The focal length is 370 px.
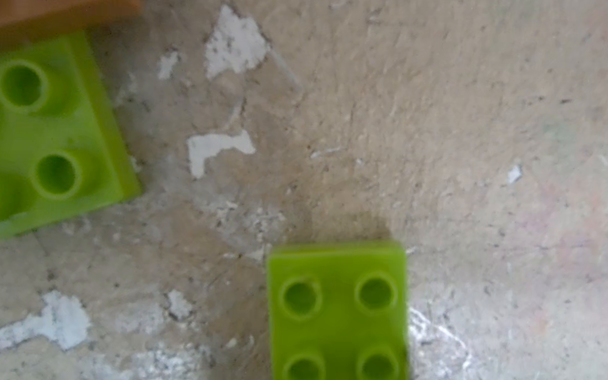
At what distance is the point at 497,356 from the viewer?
0.316ft

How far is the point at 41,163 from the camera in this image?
0.256ft

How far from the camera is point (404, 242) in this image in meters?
0.09

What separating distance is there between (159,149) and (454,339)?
0.287 feet

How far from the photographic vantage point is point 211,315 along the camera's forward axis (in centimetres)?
9.6

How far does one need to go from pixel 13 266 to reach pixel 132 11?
0.06 m

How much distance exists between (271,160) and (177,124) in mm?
23

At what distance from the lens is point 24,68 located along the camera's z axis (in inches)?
3.05

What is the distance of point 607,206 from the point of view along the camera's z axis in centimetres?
9.2

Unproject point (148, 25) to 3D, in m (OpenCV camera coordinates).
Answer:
(-0.034, -0.034, 0.089)

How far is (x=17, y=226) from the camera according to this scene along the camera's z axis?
0.08m

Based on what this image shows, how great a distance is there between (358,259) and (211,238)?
0.04 meters

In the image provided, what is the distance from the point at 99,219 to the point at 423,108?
8.1 centimetres

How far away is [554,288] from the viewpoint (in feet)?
0.31

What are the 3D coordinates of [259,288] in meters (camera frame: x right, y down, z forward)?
(-0.011, 0.023, 0.095)

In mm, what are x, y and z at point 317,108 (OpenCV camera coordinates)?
(4, -18, 90)

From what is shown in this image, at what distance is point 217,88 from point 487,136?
67 mm

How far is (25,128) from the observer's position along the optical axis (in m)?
0.08
